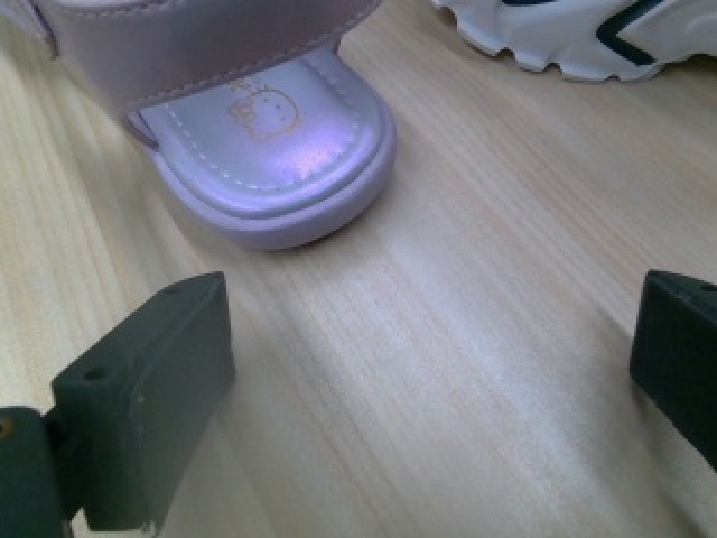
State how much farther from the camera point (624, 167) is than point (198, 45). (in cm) about 4.4 centimeters
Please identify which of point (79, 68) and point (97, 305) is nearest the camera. point (79, 68)
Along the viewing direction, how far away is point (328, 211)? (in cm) about 10.5 centimeters
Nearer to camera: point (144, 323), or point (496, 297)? point (144, 323)
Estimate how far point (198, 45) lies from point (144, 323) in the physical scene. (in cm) about 4.4 centimeters
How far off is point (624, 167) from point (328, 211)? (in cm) about 7.8 centimeters
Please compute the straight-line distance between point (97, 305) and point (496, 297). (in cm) about 8.9 centimeters
